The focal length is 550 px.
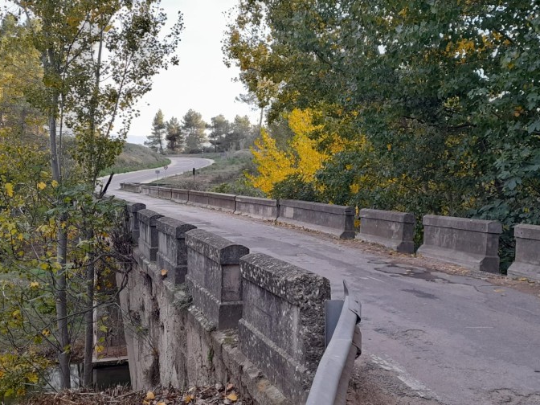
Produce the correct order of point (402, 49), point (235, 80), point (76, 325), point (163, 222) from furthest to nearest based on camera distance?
1. point (235, 80)
2. point (76, 325)
3. point (402, 49)
4. point (163, 222)

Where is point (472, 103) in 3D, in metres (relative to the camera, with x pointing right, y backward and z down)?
(4.20, -11.11, -2.06)

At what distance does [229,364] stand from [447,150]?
9665 mm

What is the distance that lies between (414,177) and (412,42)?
4.11 m

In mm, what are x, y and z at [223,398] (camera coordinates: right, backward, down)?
(-417, -5104, 1800)

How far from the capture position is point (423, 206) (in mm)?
14534

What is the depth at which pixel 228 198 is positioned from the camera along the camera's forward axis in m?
25.7

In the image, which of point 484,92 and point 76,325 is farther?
point 76,325

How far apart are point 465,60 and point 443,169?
2.84m

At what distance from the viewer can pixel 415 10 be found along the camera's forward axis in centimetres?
1138

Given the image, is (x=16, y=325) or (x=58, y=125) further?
(x=58, y=125)

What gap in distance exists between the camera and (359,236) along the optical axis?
45.2 feet

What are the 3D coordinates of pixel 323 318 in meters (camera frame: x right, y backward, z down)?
(0.36, -3.66, 0.77)

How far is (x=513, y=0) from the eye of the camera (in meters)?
9.83

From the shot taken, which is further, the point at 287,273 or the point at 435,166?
the point at 435,166

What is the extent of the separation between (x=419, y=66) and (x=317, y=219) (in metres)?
6.01

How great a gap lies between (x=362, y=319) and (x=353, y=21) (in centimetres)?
947

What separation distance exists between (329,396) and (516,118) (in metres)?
9.73

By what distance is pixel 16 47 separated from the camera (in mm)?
11942

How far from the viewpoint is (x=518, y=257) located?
871 cm

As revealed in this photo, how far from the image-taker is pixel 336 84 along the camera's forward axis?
581 inches

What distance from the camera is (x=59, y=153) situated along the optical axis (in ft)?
42.6

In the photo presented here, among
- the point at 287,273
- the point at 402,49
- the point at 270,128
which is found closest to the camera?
the point at 287,273
